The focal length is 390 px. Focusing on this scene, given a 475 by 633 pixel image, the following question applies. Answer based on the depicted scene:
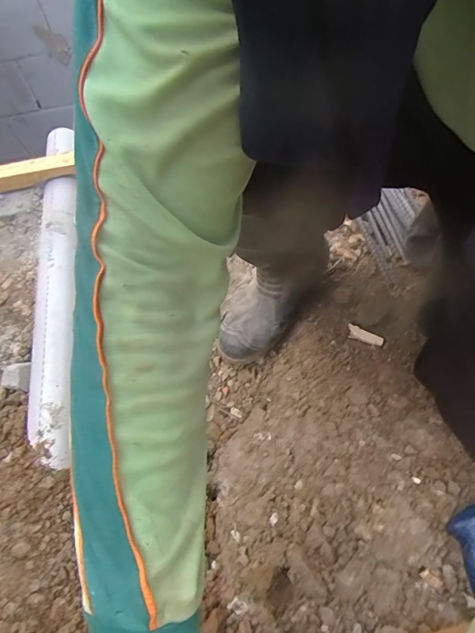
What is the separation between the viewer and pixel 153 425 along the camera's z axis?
0.23 m

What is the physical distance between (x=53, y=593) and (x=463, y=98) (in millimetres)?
636

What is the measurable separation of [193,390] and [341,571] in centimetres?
33.1

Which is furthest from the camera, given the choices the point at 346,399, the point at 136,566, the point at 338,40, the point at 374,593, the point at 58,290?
the point at 58,290

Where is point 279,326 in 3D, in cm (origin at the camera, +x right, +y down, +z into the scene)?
(6.9, 1.6, 63.6)

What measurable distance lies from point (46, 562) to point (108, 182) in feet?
1.63

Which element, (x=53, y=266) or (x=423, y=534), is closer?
(x=423, y=534)

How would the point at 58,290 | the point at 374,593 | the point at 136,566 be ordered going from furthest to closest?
the point at 58,290 > the point at 374,593 > the point at 136,566

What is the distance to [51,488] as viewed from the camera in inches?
20.83

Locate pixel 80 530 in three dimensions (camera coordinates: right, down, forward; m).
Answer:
(-0.096, 0.130, 0.238)

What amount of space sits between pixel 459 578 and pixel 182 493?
35.2cm

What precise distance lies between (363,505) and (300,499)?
0.08 m

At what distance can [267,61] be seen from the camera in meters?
0.18

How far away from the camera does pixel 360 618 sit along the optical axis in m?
0.41

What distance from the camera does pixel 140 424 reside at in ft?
0.74

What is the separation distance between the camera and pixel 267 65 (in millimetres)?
182

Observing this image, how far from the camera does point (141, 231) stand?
22.4 centimetres

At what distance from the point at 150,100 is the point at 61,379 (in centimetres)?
51.9

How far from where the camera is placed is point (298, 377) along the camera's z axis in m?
0.60

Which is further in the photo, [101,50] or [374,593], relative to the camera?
[374,593]

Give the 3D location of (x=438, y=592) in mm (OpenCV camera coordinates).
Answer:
(209, 287, 405)

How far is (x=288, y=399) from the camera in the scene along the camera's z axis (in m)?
0.58
